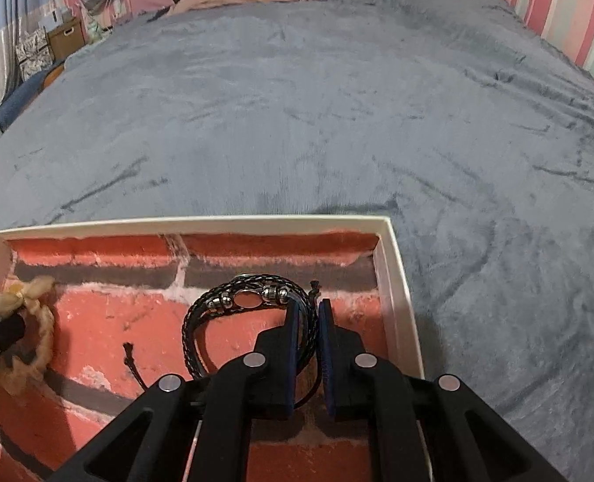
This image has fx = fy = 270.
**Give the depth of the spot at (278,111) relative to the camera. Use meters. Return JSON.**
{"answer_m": 0.249}

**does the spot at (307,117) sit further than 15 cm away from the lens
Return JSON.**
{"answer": true}

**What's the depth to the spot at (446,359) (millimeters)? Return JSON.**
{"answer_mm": 126}

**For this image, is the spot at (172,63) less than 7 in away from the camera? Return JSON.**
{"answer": false}

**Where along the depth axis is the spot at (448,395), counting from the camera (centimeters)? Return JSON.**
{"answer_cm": 5.3}

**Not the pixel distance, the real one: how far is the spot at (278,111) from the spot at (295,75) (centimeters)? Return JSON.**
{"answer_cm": 9.6}

